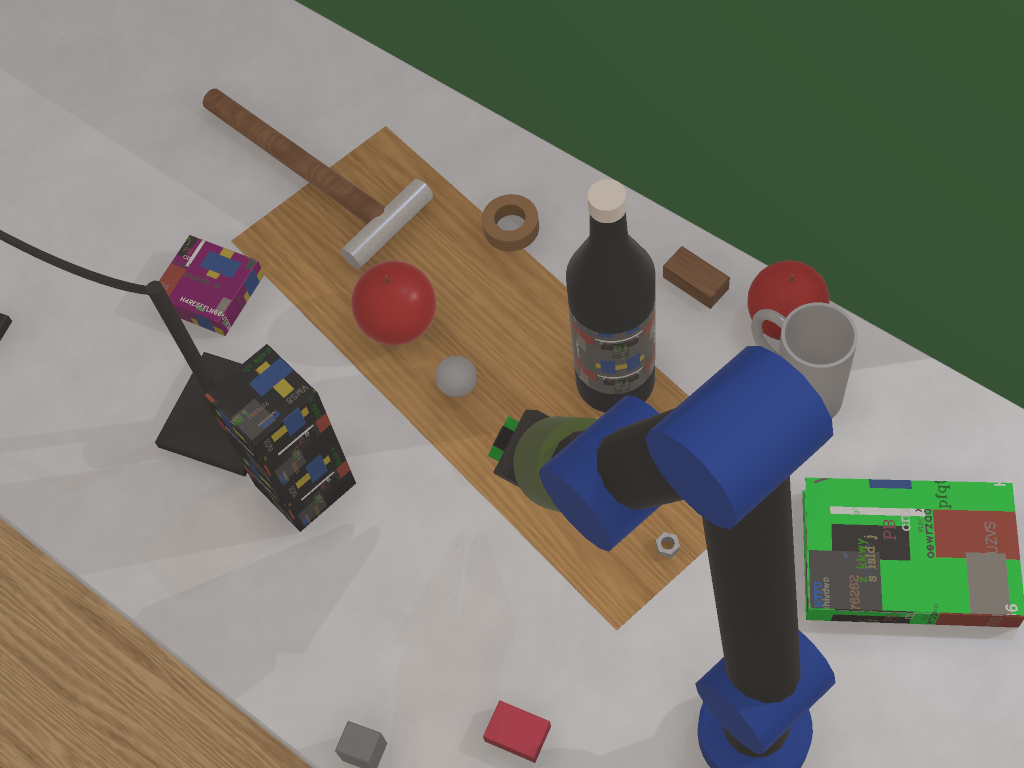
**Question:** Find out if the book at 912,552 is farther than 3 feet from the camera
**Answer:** Yes

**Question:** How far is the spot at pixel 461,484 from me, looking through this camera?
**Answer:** 4.5 feet

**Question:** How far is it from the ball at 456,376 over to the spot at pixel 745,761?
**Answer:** 1.4 feet

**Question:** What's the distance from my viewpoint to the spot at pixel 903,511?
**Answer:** 4.3 feet

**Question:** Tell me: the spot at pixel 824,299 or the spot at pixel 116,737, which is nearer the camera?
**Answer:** The spot at pixel 824,299

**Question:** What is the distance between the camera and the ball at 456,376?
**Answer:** 4.6 feet

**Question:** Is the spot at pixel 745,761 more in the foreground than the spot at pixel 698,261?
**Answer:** Yes

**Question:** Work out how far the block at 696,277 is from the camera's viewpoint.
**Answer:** 4.7 feet

